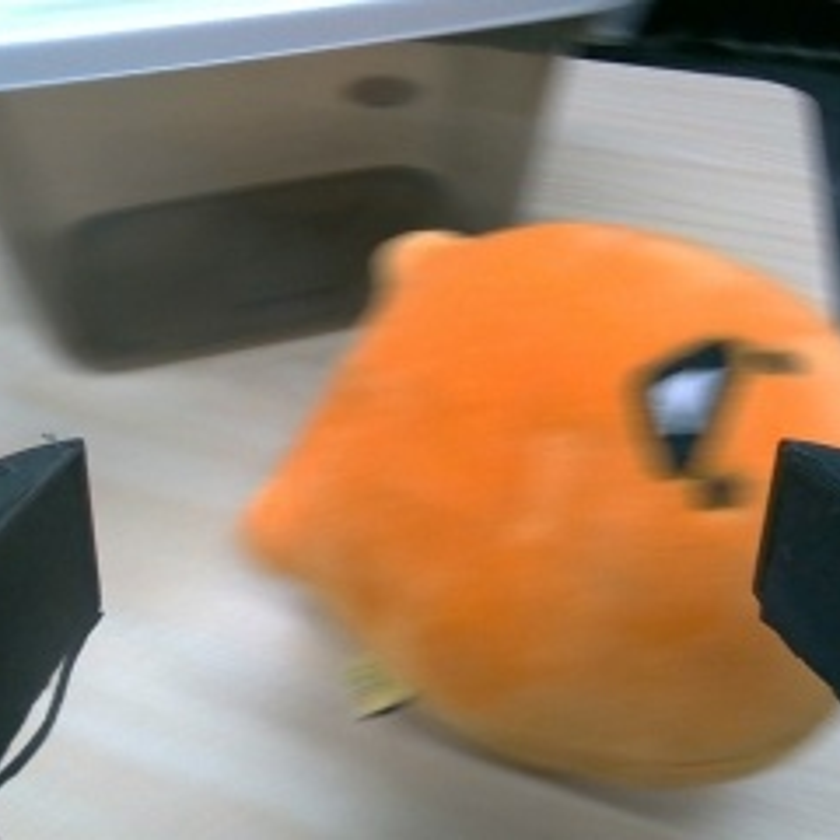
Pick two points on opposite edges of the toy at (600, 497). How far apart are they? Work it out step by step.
Actual span ~ 11.3 cm
Opposite edges: (472, 735), (728, 261)
Span in the image = sqrt((728 - 472)**2 + (735 - 261)**2) = 539 px
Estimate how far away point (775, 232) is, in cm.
36.2
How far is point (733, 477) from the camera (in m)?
0.125
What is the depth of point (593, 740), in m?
0.145
